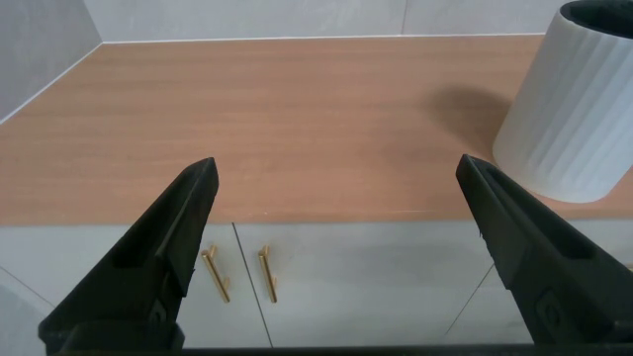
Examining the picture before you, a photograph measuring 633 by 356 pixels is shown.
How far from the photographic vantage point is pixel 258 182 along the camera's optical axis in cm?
45.6

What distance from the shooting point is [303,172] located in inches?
18.53

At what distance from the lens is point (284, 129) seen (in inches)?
21.67

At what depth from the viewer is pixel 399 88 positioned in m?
0.651

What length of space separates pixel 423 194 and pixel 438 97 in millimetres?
278

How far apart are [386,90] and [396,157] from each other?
212 millimetres

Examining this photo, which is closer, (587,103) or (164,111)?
(587,103)

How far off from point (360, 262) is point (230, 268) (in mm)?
208

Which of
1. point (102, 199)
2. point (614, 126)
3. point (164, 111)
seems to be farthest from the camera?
point (164, 111)

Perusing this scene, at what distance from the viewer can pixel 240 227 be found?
42.5 centimetres

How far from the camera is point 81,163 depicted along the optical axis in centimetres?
49.2

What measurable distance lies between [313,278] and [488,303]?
15.67 inches

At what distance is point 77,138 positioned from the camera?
0.538 m

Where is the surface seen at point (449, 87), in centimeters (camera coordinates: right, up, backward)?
(26.9, 19.0, -65.4)

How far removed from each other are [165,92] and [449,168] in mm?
553

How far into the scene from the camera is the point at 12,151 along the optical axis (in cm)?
51.9

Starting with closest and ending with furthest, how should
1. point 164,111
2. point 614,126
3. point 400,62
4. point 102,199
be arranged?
point 614,126 → point 102,199 → point 164,111 → point 400,62

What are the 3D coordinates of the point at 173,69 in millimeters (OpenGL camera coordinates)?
(-323, 250, -721)

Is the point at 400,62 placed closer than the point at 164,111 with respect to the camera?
No

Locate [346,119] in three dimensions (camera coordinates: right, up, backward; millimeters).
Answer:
(52, 108, -569)

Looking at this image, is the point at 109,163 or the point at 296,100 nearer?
the point at 109,163

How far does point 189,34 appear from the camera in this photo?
2.761 feet

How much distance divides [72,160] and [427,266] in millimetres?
593
